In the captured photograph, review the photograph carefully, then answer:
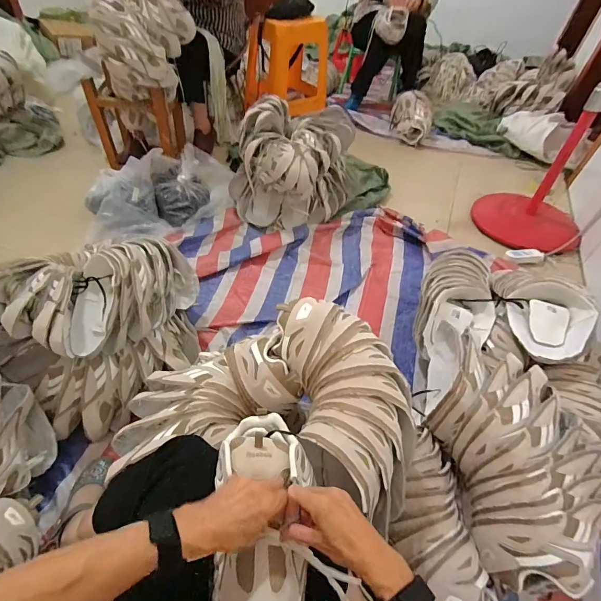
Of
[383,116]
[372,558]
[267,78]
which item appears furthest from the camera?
[383,116]

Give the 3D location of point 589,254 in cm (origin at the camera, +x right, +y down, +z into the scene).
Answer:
(97.1, -14.4, 135.9)

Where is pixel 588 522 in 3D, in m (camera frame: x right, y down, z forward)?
(0.411, 0.325, 0.541)

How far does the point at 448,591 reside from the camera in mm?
530

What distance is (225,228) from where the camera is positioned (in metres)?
1.358

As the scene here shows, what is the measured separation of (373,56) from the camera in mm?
2051

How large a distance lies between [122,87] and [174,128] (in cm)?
26.7

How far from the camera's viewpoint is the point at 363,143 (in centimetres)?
196.3

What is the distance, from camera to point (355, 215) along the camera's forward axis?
1.464 m

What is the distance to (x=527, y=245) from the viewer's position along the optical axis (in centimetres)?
141.8

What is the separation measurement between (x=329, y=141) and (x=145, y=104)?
2.425 ft

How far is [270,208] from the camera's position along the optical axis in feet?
4.652

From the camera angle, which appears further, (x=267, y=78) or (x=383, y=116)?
(x=383, y=116)

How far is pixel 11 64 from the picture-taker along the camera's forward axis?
1512 mm

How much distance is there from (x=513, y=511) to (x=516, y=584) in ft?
0.308

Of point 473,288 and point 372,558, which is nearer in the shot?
point 372,558

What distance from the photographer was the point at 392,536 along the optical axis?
2.005ft

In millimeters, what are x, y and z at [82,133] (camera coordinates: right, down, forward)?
(-1117, -841, 1743)

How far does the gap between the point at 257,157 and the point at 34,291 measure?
0.847m

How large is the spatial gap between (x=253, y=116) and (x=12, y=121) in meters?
1.249

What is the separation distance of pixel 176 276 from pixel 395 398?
0.660m

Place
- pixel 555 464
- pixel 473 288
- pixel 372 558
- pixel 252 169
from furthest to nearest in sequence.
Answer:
1. pixel 252 169
2. pixel 473 288
3. pixel 555 464
4. pixel 372 558

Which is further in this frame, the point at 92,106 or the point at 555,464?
the point at 92,106
